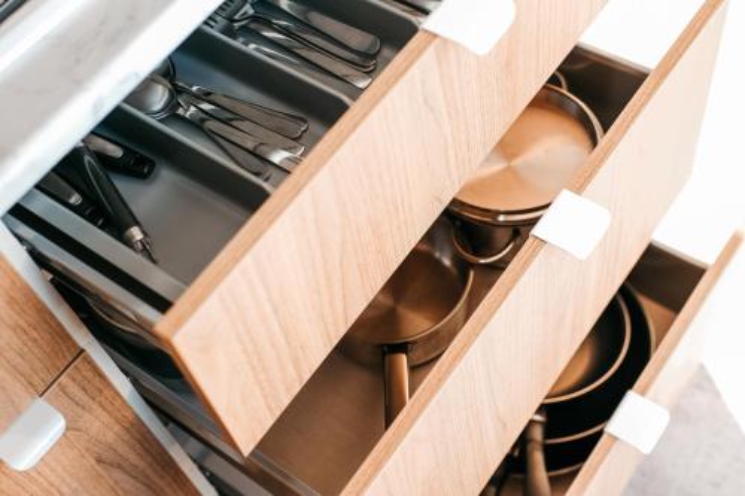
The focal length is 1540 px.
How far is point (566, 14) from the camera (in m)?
1.440
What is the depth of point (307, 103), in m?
1.455
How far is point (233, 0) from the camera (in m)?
1.530
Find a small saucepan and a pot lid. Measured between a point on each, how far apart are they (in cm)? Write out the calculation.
Small saucepan: at (413, 315), depth ≈ 176.8 cm
Pot lid: at (534, 155), depth ≈ 175.1 cm
Offset across the image ≈ 22.8 cm
Depth offset = 176.8 - 175.1 = 1.7 cm
Straight-line distance = √(offset across the image² + depth offset²) = √(22.8² + 1.7²) = 22.9 cm
